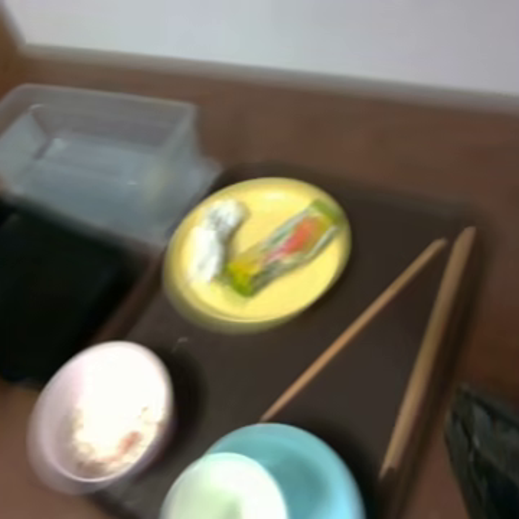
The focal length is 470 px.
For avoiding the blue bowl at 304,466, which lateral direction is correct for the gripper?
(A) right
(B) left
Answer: (B) left
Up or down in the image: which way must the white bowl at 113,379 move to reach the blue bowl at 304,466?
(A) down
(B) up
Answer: (A) down
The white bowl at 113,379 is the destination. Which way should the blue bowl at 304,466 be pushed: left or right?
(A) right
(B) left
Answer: (B) left
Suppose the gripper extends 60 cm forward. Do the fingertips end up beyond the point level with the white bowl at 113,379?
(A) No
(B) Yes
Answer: (B) Yes
